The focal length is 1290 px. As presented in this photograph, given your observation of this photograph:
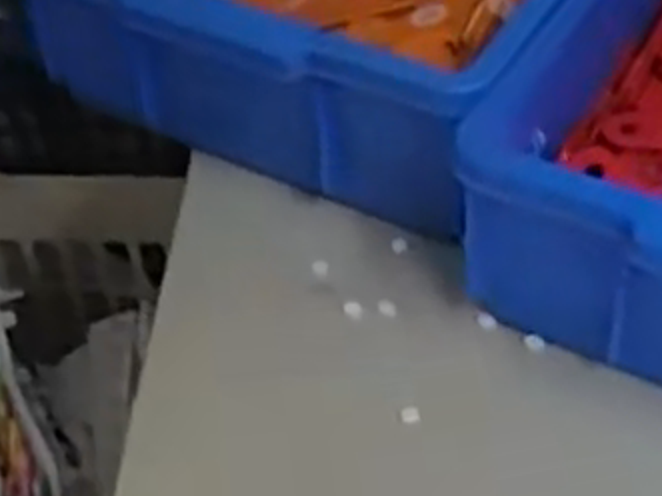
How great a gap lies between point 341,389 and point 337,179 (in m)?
0.10

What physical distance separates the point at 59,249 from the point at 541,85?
0.64 metres

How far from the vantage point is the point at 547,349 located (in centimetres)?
53.2

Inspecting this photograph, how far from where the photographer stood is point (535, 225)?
0.46m

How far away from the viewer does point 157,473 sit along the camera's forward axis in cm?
48.3

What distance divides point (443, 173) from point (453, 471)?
4.79 inches

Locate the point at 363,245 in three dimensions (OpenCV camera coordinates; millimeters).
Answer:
(14, -2, 564)

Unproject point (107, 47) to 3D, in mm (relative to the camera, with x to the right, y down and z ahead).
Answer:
(-99, -90, 573)

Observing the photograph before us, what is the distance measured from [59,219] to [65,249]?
0.03 m

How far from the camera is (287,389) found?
1.690 feet

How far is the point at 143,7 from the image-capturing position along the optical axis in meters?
0.55

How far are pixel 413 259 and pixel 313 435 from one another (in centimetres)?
10.3

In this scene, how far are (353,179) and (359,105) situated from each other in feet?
0.18

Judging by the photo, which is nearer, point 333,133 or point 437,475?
point 437,475

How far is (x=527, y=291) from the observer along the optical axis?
1.631 feet

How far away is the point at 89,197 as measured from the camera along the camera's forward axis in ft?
3.41

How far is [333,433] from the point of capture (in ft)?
1.65

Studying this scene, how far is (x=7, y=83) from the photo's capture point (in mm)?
1206

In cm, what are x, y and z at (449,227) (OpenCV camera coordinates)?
(5.3, -1.0, 57.1)
